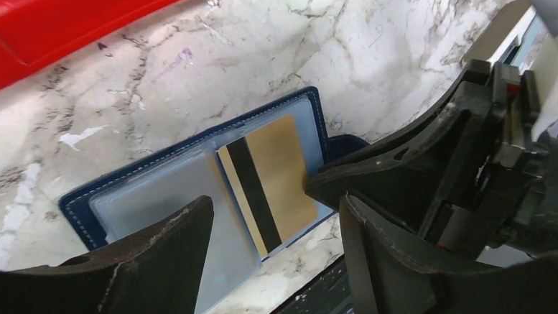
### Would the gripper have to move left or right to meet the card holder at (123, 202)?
Left.

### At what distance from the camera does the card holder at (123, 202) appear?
Roughly 153 millimeters.

